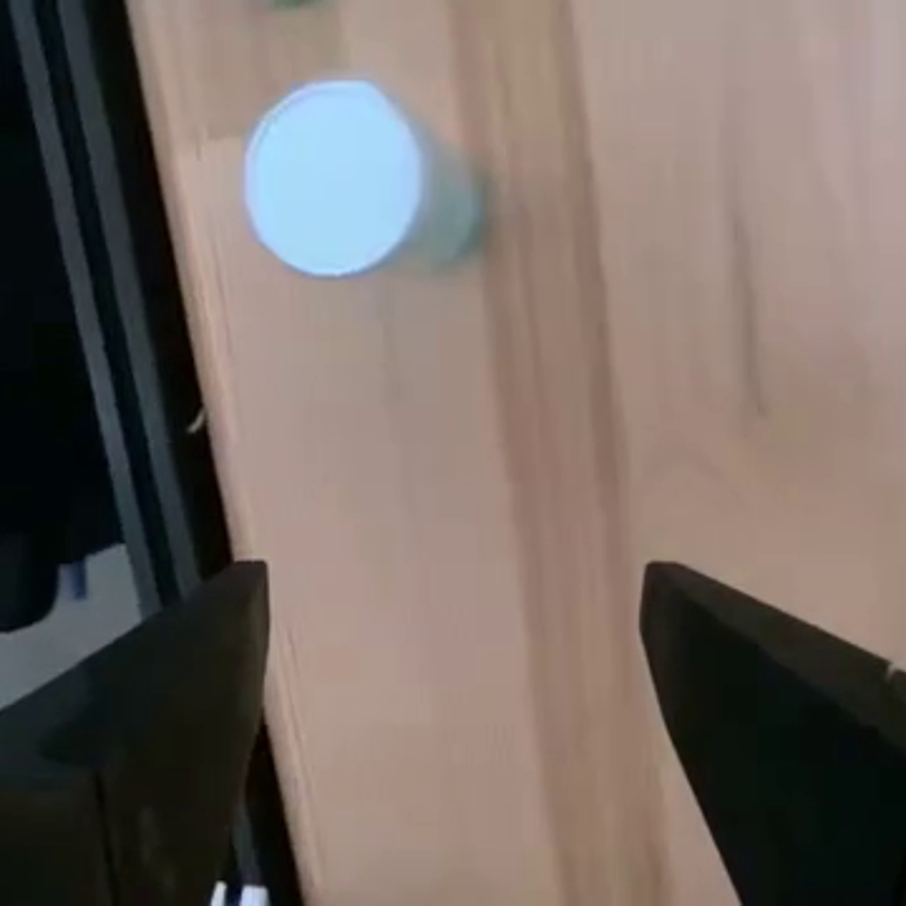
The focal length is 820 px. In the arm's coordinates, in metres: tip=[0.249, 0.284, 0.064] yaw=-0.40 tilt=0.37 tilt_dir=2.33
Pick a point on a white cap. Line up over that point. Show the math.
White cap: pixel (335, 164)
Where the gripper would land: (552, 479)
Error right in the picture ≈ -0.021 m
Error up in the picture ≈ 0.056 m
Picture right, in the arm's axes = (cos(yaw), sin(yaw)) = (cos(-0.40), sin(-0.40)) = (0.921, -0.389)
Picture up, in the arm's axes = (-sin(yaw), cos(yaw)) = (0.389, 0.921)
Move = error right * picture right + error up * picture up = -0.021 * (0.921, -0.389) + 0.056 * (0.389, 0.921) = (0.002, 0.060) m
New position = tip + move = (0.249, 0.284) + (0.002, 0.060) = (0.251, 0.344) m
Length of the move = sqrt(0.002^2 + 0.060^2) = 0.060 m
Lined up already (within 0.02 m)? 0.060 >= 0.02, so no
